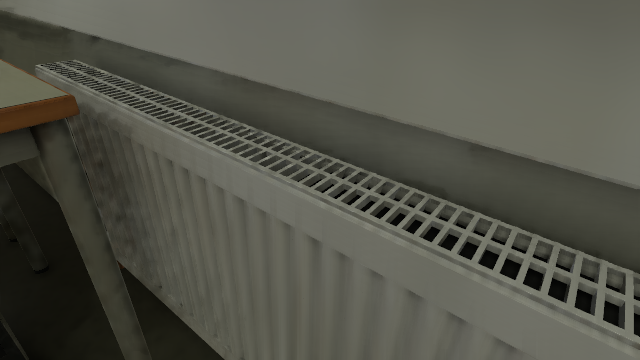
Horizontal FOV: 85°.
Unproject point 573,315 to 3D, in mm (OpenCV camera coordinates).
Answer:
(146, 78, 202)

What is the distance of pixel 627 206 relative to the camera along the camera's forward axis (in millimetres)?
248

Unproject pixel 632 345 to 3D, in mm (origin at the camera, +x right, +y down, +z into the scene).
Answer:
(168, 89, 189)

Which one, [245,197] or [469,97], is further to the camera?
[245,197]

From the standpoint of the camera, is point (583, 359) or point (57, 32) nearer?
point (583, 359)

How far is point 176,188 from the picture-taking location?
1.538 ft

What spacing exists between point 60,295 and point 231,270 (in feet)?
2.94

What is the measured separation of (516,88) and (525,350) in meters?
0.17

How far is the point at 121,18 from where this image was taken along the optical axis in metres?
0.44

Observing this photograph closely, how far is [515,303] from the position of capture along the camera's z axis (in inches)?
8.58

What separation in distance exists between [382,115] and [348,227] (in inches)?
3.64

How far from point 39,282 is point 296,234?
3.781ft

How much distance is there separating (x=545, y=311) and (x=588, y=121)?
112mm

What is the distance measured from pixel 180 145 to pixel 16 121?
0.548ft

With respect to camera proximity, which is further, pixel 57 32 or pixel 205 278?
pixel 57 32

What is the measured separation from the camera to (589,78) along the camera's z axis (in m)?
0.18

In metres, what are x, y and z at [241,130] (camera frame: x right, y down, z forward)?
(-0.092, -0.058, 0.410)

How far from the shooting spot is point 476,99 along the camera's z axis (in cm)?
21.6

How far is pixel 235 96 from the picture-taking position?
0.47 metres

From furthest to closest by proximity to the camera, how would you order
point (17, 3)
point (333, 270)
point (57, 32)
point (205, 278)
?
point (57, 32) > point (17, 3) > point (205, 278) > point (333, 270)

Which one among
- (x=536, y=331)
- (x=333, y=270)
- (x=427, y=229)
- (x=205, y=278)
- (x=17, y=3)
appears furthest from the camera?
(x=17, y=3)

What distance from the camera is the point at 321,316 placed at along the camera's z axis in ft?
1.19

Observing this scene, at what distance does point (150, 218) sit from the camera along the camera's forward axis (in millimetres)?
572
